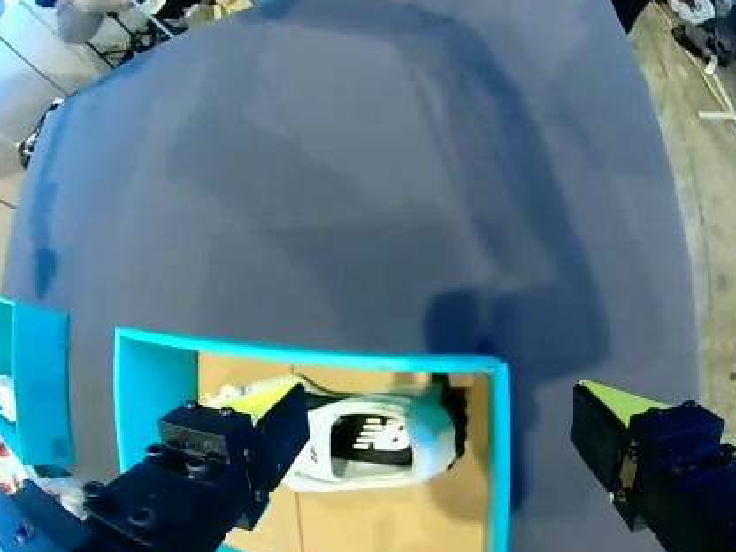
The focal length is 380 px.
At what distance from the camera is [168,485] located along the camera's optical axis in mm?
58

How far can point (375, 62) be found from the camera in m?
0.473

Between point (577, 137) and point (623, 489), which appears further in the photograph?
point (577, 137)

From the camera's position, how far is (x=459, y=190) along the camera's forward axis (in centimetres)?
39.9

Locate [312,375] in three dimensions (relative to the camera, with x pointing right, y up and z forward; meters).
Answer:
(-0.064, -0.109, 0.400)

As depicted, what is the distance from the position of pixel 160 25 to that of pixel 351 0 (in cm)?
216.8

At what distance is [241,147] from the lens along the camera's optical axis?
1.663 ft

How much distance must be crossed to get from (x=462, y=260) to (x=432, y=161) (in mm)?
124

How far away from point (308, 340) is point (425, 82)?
0.355 meters

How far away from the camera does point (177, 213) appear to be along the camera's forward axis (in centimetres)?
51.9

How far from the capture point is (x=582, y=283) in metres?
0.340

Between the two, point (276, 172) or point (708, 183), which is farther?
point (708, 183)

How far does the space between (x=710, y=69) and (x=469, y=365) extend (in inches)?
75.26

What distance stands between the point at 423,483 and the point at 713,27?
2182mm

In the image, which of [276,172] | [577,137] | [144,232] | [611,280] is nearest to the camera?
[611,280]

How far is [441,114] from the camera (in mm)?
426

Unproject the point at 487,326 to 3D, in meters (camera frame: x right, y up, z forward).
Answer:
(0.119, -0.052, 0.362)

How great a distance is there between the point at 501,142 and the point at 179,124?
1.776 feet

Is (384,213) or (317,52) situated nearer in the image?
(384,213)

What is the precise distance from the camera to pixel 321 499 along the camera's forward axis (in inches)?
14.62

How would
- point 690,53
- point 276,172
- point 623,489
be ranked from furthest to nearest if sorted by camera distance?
point 690,53 > point 276,172 > point 623,489

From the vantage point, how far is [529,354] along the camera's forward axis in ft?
1.129

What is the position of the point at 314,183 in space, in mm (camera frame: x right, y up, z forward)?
(-70, 114, 455)
